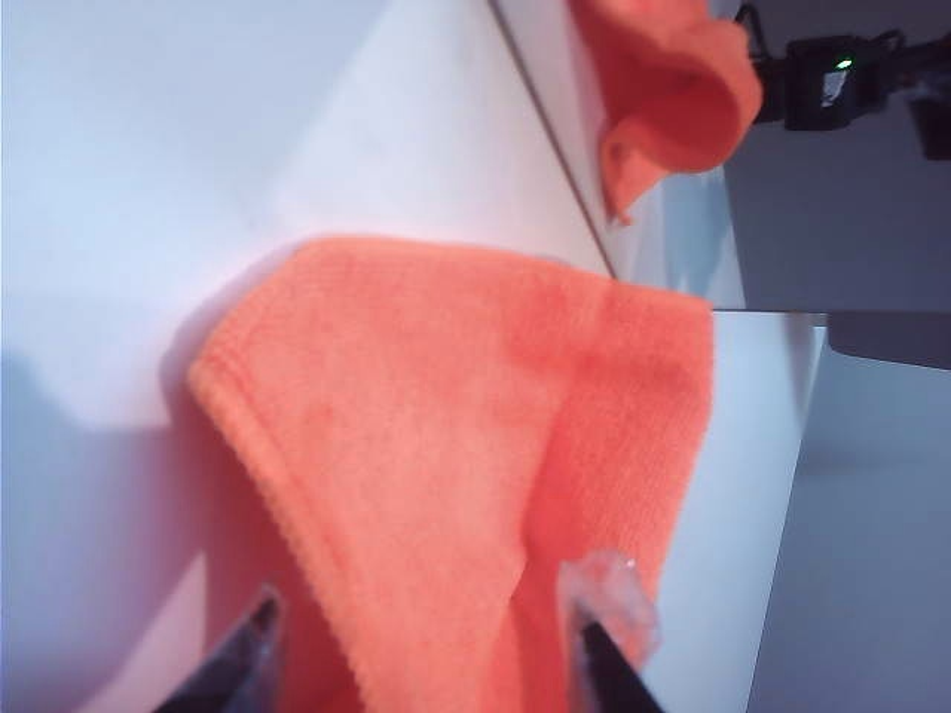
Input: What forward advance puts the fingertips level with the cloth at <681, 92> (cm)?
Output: It's 23.7 centimetres.
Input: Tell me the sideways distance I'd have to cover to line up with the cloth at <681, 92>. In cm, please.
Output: Should be 8.7 centimetres to the right.
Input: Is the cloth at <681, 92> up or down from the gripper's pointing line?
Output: Go up.
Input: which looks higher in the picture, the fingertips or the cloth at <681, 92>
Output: The cloth at <681, 92> is higher in the picture.
